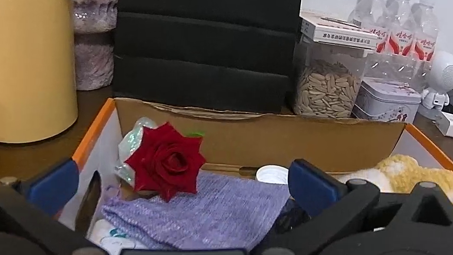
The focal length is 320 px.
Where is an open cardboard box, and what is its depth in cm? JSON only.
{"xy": [270, 137], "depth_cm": 31.0}
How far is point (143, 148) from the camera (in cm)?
23.7
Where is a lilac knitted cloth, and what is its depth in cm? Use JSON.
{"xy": [197, 210], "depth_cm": 21.1}
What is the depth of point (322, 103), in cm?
45.3
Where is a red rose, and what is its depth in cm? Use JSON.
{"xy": [166, 163], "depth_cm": 23.1}
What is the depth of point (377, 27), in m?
0.471
